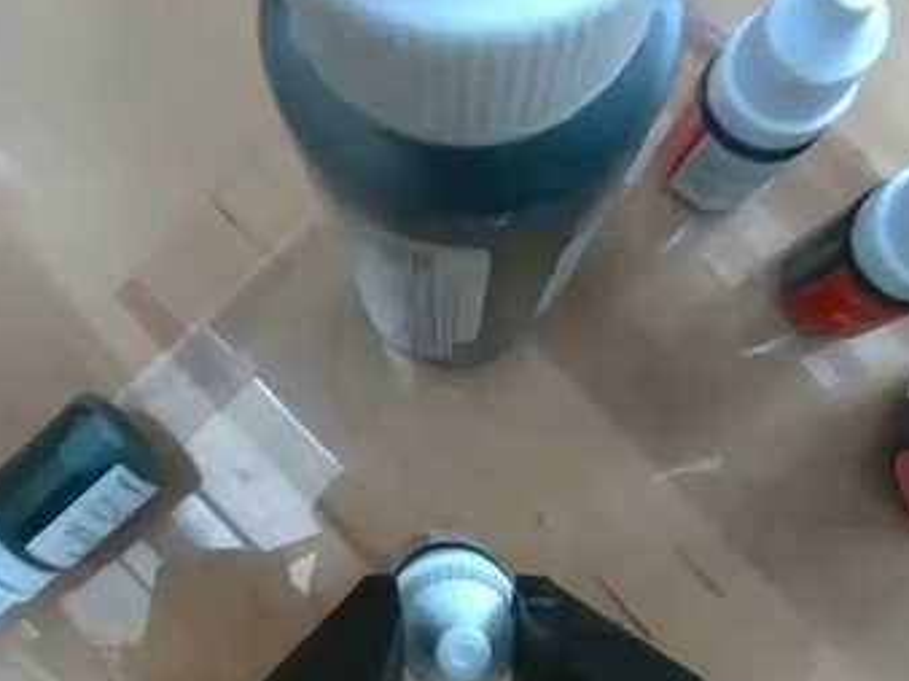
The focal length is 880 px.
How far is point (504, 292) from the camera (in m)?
0.100
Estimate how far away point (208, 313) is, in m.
0.156
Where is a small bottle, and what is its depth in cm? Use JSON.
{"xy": [82, 475], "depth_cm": 13.4}
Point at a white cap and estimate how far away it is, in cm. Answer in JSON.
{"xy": [463, 55], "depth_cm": 5.4}
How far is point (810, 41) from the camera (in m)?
0.107
